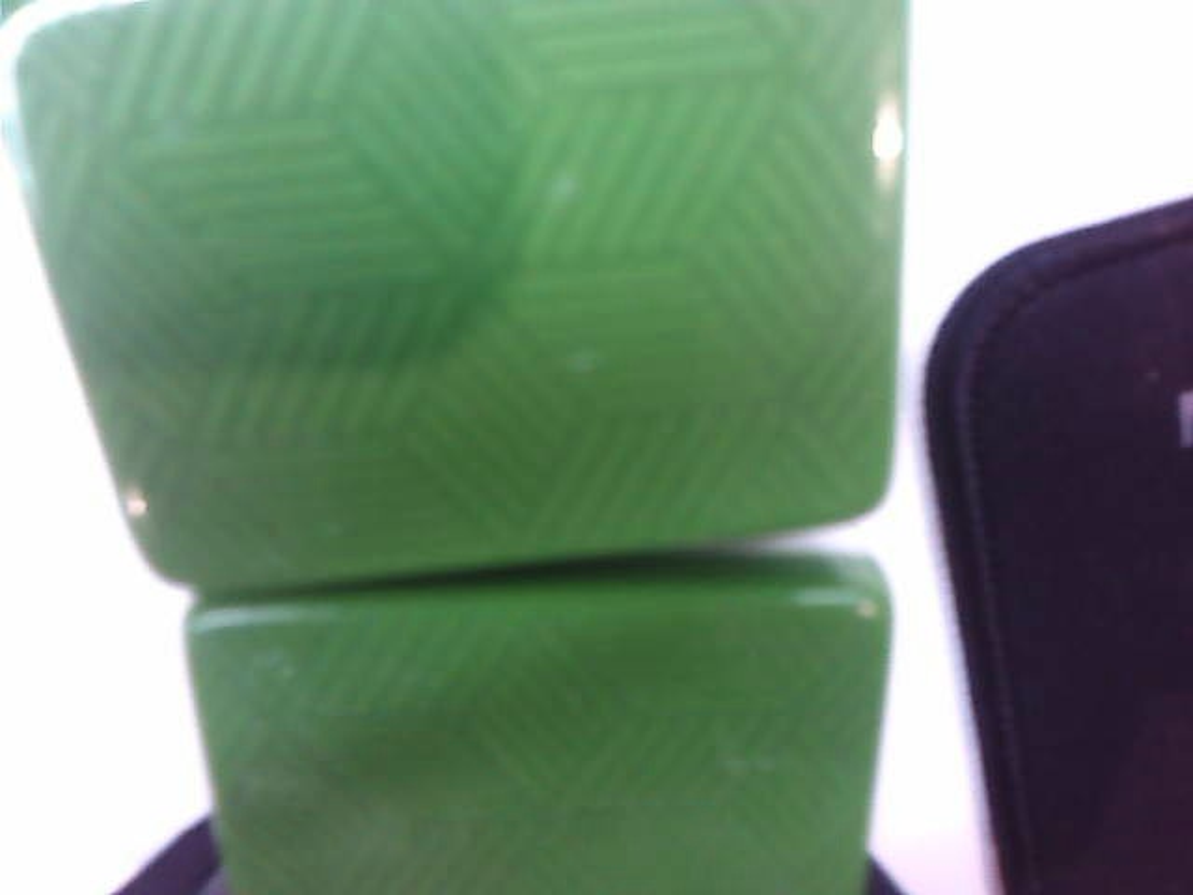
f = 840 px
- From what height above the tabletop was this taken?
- It's 9 cm up.
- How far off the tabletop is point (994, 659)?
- It's 0 cm up.
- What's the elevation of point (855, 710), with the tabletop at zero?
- It's 4 cm up.
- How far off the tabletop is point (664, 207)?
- Its height is 4 cm.
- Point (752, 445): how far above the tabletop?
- Its height is 4 cm.
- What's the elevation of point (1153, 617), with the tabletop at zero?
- It's 0 cm up.
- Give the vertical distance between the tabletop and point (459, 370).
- Its height is 4 cm.
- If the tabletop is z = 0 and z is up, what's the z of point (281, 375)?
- It's 4 cm up.
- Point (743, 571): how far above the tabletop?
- Its height is 4 cm.
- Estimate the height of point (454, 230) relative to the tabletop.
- It's 4 cm up.
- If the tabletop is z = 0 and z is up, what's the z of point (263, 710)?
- Its height is 4 cm.
